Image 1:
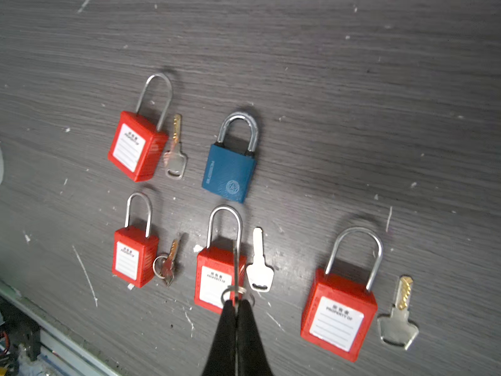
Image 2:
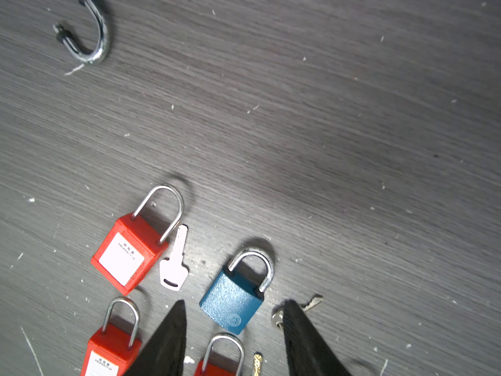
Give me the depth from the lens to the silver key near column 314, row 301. 15.7cm
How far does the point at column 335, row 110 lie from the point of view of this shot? 13.9cm
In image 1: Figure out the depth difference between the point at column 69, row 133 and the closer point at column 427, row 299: 7.5cm
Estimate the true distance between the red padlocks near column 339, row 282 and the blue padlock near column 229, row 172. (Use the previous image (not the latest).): 10.8cm
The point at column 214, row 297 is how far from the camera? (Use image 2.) 15.3cm
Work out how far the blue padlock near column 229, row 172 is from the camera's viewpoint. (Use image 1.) 15.9cm
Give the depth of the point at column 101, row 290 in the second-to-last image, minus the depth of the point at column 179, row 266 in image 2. 8.1cm
